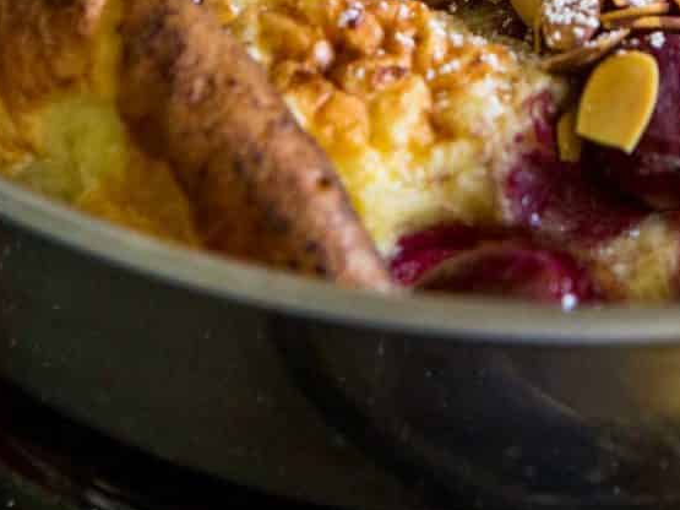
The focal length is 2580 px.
Check: the sliced almond at (619, 99) nearer than 630 mm to camera?
Answer:
yep
Please report the distance between the lens and the dark red cherry at (515, 275). In millimetres, please. Answer in a sentence.
Answer:
Looking through the camera, the dark red cherry at (515, 275) is about 315 mm away.
The golden brown crust at (39, 43) from the spot at pixel (545, 9), distance, in millimetres? Answer in a sentence.
Answer:
The 3D distance between the golden brown crust at (39, 43) and the spot at pixel (545, 9) comes to 70 mm.
i need the depth for the golden brown crust at (39, 43)
In millimetres, please. Answer in a sentence.
Answer:
The camera sees the golden brown crust at (39, 43) at a depth of 327 mm.
